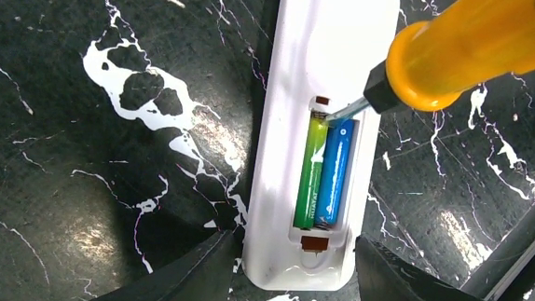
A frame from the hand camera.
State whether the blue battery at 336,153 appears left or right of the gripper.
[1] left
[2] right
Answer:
[2] right
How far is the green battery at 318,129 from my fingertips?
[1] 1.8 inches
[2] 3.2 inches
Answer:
[1] 1.8 inches
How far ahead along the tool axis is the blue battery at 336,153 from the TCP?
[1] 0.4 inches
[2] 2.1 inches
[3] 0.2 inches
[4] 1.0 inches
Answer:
[4] 1.0 inches
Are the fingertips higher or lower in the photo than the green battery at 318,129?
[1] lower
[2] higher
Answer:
[1] lower
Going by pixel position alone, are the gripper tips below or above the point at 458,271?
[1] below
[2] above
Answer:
[2] above
